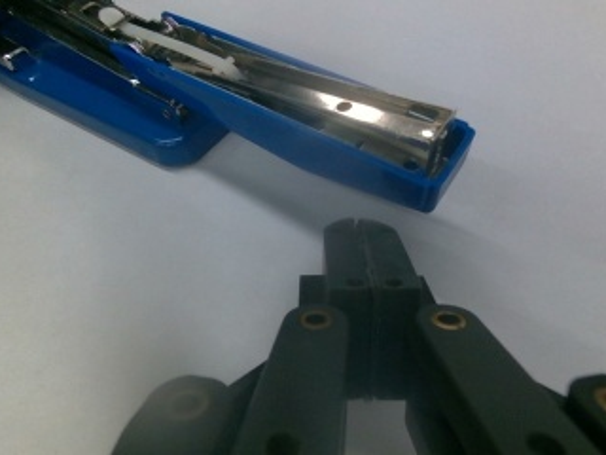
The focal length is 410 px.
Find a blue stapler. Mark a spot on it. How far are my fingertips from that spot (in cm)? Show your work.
Where the fingertips would meet: at (352, 250), depth ≈ 11.2 cm
Blue stapler: at (161, 82), depth ≈ 13.1 cm
Forward = object depth - fingertip depth = 13.1 - 11.2 = 1.9 cm
Right of the fingertips ≈ -5.9 cm
Down from the fingertips ≈ -5.3 cm
Straight-line distance = √(forward² + right² + down²) = √(1.9² + (-5.9)² + (-5.3)²) = 8.2 cm
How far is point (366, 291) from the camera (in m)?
0.073
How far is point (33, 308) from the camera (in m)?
0.117
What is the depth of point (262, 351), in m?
0.108
